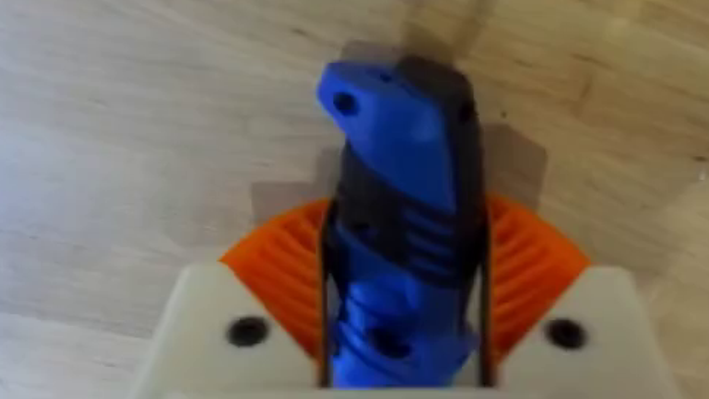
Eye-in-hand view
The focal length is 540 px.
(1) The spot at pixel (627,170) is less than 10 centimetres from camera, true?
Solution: no
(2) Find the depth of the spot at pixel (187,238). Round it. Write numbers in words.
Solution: twenty-one centimetres
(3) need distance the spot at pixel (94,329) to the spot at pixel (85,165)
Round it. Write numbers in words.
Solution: eight centimetres
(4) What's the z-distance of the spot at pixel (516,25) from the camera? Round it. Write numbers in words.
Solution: sixteen centimetres
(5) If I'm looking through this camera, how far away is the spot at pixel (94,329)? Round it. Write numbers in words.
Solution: twenty-four centimetres
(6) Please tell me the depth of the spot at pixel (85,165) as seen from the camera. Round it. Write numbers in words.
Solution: nineteen centimetres
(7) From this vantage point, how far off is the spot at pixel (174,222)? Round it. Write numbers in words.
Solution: twenty-one centimetres
